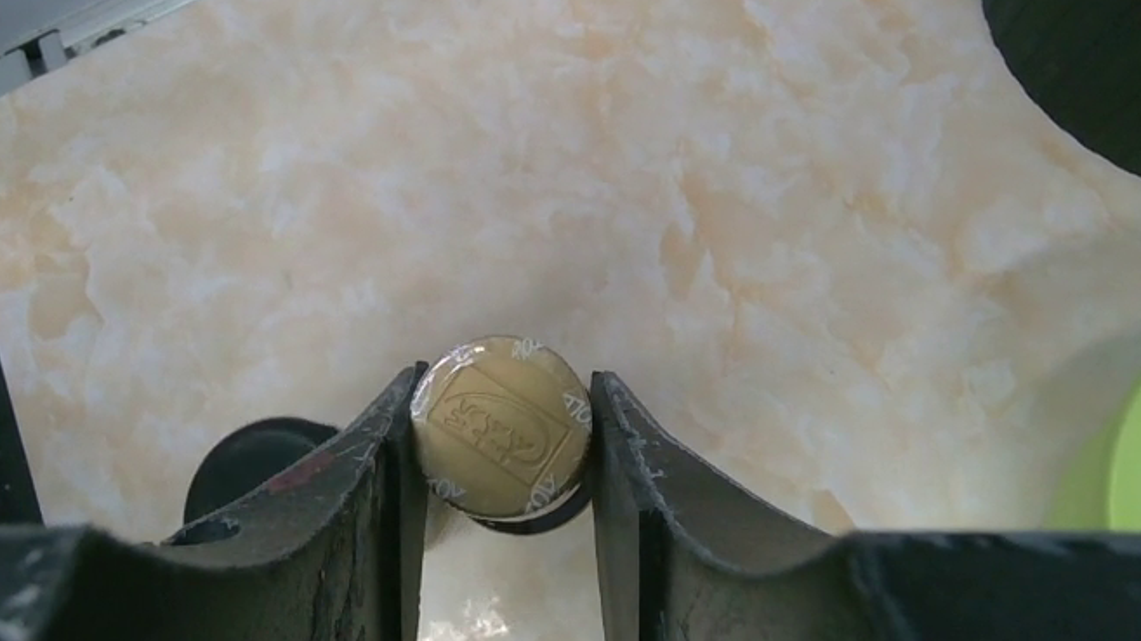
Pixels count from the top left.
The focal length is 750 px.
Tell me the distance from the viewpoint to the small bottle. Answer in a sentence.
Seen from the camera, the small bottle lies at a depth of 4.4 inches.

For this photo, is the desk or the black bin closer to the camera? Answer in a sentence.
Weighing the desk against the black bin for camera distance, the nearer is the black bin.

Grasp planning: width of the small bottle? Answer in a sentence.
For the small bottle, the width is 1.0 inches.

